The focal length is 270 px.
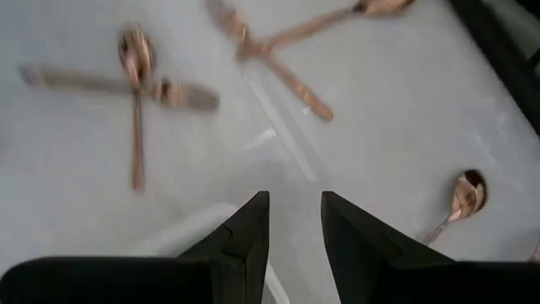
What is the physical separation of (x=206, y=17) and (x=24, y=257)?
11.67 inches

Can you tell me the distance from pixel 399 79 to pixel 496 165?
0.431 ft

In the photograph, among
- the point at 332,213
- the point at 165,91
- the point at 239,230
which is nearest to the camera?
the point at 239,230

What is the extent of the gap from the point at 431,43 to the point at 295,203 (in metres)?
0.219

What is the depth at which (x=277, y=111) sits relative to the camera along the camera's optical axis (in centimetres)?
27.5

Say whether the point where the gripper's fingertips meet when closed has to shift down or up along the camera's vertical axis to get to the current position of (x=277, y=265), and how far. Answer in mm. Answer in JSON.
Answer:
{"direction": "down", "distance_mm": 91}

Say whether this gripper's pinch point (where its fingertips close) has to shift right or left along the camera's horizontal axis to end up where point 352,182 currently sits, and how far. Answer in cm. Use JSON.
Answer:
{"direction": "right", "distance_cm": 7.1}

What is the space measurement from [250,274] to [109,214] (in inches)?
10.12

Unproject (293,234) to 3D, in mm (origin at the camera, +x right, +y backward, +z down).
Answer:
(22, -266, 80)

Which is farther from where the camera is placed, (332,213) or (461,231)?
(461,231)

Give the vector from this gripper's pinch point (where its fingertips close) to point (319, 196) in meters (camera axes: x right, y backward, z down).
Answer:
(0.038, -0.160, 0.024)

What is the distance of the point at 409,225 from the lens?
0.268 meters

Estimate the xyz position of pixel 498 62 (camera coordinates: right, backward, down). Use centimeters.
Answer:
(23.3, -27.5, -9.3)

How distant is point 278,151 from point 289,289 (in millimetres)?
134

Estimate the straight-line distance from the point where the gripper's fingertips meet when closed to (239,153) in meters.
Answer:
0.168

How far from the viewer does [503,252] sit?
0.877 feet

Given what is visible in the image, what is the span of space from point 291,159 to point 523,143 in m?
0.239

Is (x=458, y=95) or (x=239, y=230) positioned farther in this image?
(x=458, y=95)

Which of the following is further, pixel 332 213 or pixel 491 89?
pixel 491 89

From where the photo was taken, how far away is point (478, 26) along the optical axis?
0.275m

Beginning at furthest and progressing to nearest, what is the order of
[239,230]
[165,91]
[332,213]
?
[165,91] → [332,213] → [239,230]

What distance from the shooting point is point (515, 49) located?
269mm

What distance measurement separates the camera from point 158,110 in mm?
273

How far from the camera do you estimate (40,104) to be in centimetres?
27.1

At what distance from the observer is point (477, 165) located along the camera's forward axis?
273 mm

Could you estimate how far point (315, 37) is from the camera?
0.921ft

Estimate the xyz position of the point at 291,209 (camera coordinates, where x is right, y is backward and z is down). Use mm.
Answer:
(21, -268, 55)
